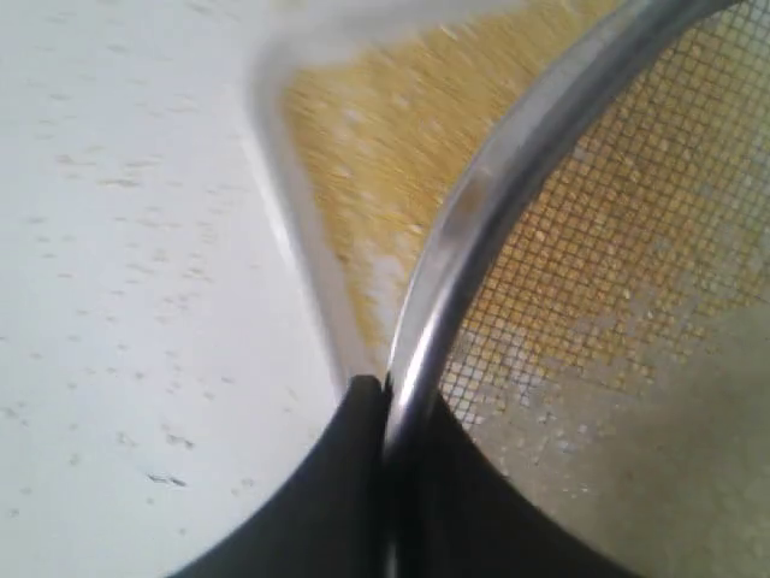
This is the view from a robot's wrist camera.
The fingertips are 4.7 inches off the table.
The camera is 9.2 inches above the table.
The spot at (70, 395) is 0.0 inches above the table.
